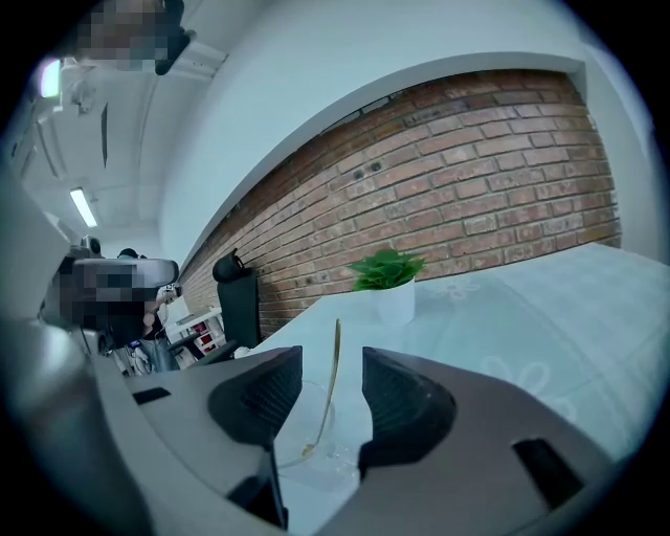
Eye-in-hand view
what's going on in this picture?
a gripper with dark ribbed fingers is held over a pale, flower-patterned table where there's a clear container with a thin stick in it and a potted green plant, with a brick wall behind.
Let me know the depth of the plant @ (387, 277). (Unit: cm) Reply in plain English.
The camera's distance to the plant @ (387, 277) comes out to 28.7 cm.
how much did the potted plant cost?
i can't tell the plant's price from a photo.
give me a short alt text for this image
gripper over a table by a brick wall
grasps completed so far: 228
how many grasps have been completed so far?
228 grasps have been completed so far.
